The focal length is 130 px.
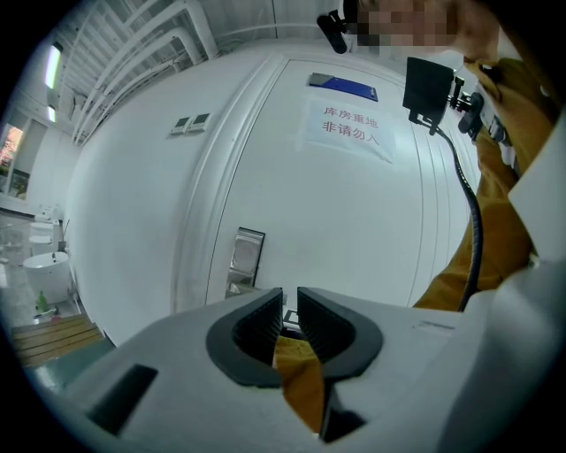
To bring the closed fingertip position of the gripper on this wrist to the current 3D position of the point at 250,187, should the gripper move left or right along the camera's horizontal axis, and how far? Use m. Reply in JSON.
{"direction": "left", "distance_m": 0.100}

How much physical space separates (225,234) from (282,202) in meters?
0.171

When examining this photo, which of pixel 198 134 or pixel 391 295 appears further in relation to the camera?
pixel 198 134

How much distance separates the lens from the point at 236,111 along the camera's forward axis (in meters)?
0.357

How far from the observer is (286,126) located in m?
0.356

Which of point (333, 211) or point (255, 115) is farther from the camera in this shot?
point (255, 115)

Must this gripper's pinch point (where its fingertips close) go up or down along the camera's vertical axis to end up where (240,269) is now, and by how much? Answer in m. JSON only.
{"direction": "down", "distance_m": 0.054}

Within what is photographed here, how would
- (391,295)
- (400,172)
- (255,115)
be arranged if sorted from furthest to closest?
(255,115), (400,172), (391,295)

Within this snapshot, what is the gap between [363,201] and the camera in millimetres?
317

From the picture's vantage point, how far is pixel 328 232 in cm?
31.7

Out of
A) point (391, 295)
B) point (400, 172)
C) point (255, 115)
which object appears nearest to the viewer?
point (391, 295)

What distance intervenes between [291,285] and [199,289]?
25.7cm

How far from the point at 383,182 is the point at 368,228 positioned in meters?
0.144

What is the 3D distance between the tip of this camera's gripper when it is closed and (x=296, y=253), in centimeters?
20.9

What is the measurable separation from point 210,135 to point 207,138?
2.0 cm

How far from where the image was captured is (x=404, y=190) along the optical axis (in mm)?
310

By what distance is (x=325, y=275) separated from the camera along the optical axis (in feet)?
1.006

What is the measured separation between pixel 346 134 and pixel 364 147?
0.067 m

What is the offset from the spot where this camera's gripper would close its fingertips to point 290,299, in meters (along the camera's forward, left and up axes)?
(0.197, -0.005, -0.130)

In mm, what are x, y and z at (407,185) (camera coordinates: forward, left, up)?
(311, -369, 123)

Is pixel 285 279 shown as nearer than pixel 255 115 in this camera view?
Yes

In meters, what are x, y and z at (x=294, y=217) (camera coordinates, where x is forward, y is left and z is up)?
(0.327, -0.024, 0.022)

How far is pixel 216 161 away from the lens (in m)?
0.344

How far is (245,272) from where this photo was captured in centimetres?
31.0

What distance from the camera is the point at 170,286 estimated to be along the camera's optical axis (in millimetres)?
326

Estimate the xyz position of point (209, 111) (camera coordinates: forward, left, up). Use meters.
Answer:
(0.384, 0.296, 0.446)

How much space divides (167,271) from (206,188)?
0.965 feet
